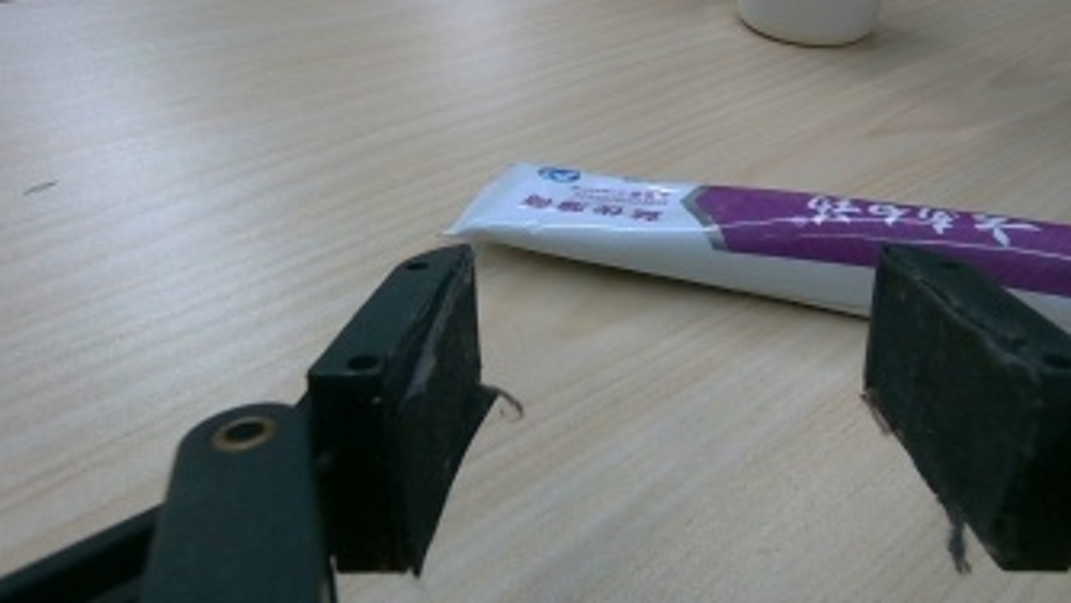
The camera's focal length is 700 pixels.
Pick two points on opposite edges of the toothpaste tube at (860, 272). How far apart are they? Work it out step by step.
Real size ~ 2.9 cm
Edges: (854, 313), (872, 199)
Size in pixels = sqrt((872 - 854)**2 + (313 - 199)**2) = 115 px
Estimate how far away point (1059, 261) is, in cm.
16.2
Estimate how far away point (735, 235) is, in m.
0.175
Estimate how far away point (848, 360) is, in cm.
17.3
